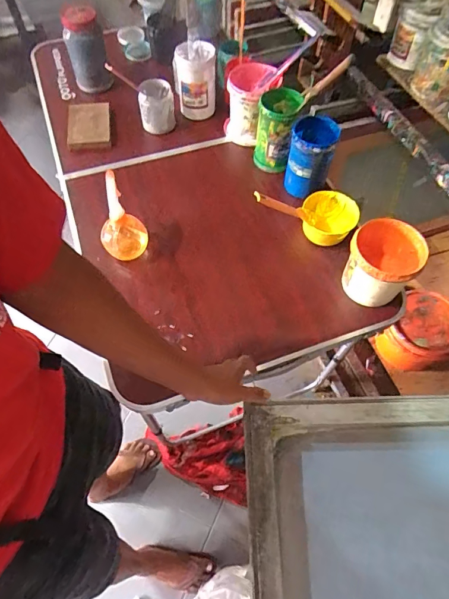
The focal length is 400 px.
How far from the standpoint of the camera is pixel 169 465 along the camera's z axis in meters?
1.23

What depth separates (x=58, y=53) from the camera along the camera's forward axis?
3.706 ft

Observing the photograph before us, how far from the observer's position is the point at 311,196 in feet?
2.78

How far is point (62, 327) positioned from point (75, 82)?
35.07 inches

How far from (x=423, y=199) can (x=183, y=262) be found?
3.291 feet

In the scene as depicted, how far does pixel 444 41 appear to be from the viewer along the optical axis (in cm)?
86.2

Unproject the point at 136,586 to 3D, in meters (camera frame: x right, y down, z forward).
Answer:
(-0.247, 0.810, 1.119)

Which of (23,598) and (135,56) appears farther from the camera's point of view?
(135,56)

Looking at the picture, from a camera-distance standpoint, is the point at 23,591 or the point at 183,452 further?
the point at 183,452

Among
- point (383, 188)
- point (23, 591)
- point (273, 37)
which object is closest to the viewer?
point (23, 591)

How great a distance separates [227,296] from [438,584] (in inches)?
20.74

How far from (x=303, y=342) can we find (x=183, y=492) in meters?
0.77

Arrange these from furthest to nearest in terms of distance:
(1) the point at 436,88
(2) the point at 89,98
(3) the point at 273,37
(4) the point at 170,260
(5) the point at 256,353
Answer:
(3) the point at 273,37
(2) the point at 89,98
(1) the point at 436,88
(4) the point at 170,260
(5) the point at 256,353

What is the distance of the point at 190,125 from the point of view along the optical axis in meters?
1.03

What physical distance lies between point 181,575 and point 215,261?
85.7cm

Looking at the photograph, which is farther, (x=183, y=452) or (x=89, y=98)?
(x=183, y=452)

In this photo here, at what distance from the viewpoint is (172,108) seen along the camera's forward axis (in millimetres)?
984

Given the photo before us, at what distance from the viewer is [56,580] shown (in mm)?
543

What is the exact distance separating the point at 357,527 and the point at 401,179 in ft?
3.06

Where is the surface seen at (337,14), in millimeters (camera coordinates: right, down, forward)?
(244, -613, 853)

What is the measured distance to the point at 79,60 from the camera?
1.01 m

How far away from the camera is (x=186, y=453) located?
1.26 metres

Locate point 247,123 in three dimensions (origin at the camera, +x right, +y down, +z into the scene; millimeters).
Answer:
(55, -422, 949)
